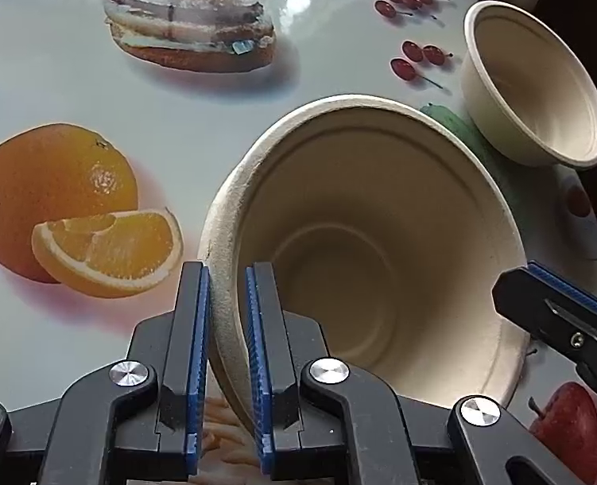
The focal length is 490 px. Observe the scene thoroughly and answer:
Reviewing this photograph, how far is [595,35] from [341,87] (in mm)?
850

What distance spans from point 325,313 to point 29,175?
0.127m

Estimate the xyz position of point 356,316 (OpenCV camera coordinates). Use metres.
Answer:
(0.024, 0.031, 0.202)

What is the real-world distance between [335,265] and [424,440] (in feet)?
0.411

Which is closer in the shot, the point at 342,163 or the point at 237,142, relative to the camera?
the point at 342,163

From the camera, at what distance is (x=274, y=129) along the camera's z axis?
0.478 ft

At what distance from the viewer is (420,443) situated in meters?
0.075

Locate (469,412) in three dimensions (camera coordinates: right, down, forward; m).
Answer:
(0.029, 0.029, 0.076)

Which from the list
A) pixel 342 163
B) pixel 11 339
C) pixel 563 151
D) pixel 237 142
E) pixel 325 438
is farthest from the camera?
pixel 563 151

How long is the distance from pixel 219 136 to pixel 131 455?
0.161 metres

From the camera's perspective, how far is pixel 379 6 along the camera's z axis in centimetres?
31.6

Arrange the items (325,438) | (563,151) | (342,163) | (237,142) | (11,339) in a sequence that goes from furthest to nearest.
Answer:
(563,151), (237,142), (342,163), (11,339), (325,438)

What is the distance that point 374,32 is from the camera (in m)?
0.299

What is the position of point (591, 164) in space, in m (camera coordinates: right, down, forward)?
(0.184, -0.039, 0.262)

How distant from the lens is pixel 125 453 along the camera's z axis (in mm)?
71

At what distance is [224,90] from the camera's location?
0.221m

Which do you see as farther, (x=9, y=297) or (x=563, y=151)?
(x=563, y=151)

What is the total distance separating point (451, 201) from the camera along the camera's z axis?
0.193 m

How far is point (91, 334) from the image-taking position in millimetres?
155

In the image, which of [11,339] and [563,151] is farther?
[563,151]

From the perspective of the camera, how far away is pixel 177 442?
74 mm

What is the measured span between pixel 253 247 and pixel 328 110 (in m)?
0.052

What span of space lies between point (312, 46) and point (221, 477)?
0.735 ft
